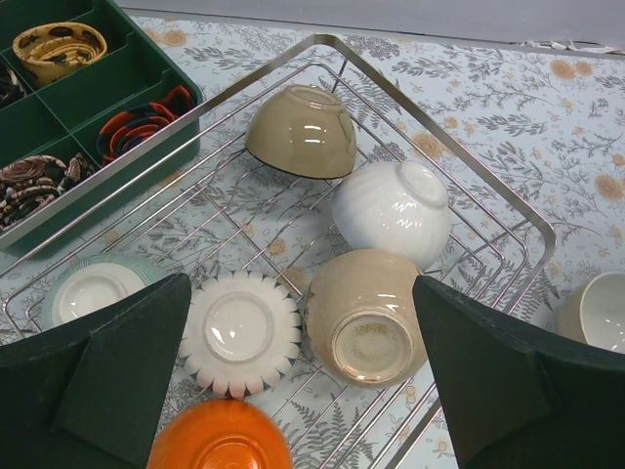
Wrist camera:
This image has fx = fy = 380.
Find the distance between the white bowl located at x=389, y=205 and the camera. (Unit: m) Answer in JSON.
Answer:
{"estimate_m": 0.32}
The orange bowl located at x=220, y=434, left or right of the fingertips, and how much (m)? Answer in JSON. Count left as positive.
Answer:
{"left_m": 0.06}
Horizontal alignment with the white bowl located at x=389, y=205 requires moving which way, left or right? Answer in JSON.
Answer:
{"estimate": "right"}
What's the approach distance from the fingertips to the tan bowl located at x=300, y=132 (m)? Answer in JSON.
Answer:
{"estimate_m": 0.20}
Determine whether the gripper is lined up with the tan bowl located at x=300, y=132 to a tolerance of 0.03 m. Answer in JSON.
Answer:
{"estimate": false}
